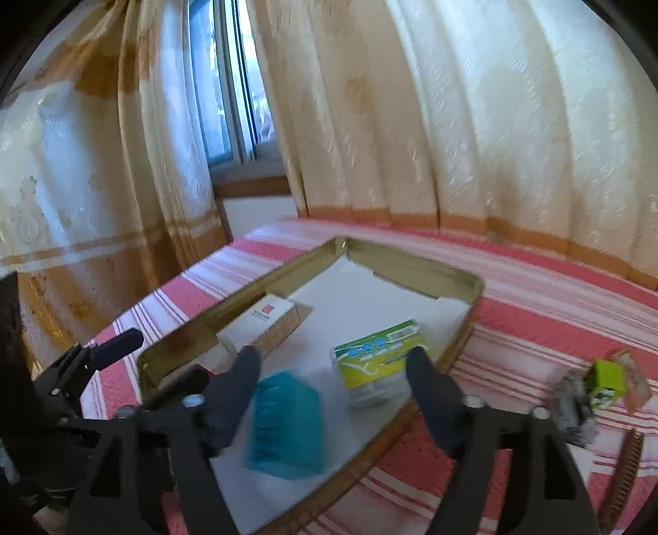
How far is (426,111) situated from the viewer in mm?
304

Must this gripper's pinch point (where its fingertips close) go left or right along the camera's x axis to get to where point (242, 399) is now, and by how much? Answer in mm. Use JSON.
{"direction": "left", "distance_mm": 36}

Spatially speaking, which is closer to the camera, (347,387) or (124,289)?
(347,387)

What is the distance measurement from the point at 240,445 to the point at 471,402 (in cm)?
16.4

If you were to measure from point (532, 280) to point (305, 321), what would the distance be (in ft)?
1.007

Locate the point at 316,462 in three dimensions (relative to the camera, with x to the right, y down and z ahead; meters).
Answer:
(-0.010, 0.109, 0.126)

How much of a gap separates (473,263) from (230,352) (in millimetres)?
334

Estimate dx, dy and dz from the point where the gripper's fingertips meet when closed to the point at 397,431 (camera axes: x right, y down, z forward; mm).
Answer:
(39, 55, 5)

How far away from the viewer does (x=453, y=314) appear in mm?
230

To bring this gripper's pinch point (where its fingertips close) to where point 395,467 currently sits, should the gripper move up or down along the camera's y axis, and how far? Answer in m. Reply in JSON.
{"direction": "down", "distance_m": 0.086}

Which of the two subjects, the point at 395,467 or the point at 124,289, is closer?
the point at 395,467

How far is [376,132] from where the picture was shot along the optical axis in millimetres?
378

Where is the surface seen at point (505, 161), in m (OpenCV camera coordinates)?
(0.270, -0.191, 0.291)

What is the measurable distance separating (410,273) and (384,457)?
7.65 inches

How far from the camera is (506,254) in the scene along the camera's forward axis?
1.081 ft

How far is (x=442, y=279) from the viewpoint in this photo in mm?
243

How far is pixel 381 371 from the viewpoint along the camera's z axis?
16.8 cm

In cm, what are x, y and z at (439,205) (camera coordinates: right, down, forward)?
(18.8, -13.5, 39.9)

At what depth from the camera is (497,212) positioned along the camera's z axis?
0.349m

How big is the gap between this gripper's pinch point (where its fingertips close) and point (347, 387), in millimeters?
49

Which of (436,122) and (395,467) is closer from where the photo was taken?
(395,467)

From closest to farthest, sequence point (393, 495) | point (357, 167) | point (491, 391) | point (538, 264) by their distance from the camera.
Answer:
1. point (393, 495)
2. point (491, 391)
3. point (538, 264)
4. point (357, 167)

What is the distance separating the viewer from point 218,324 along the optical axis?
0.793 feet

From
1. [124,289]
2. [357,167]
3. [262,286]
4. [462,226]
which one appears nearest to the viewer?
[262,286]

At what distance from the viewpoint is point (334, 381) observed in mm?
197

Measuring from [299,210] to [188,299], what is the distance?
35.1cm

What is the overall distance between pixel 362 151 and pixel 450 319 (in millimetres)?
340
